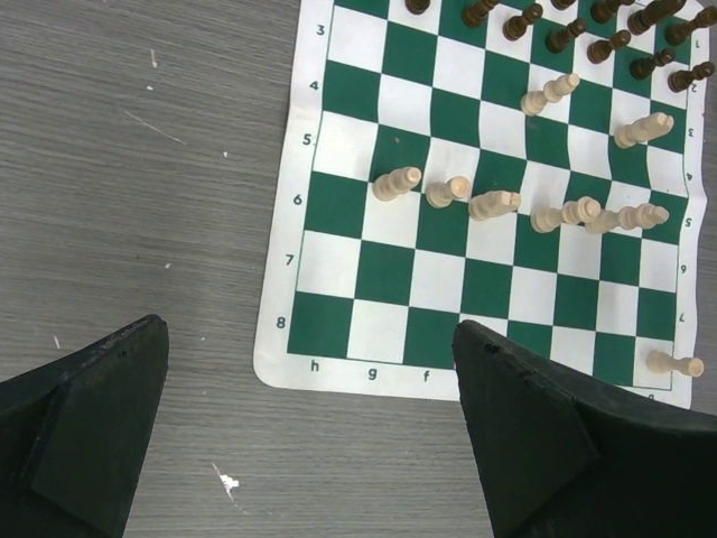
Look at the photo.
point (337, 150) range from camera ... 30 cm
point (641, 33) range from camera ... 39 cm
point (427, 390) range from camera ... 31 cm
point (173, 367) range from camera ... 26 cm
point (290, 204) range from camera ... 29 cm
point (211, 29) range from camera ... 28 cm
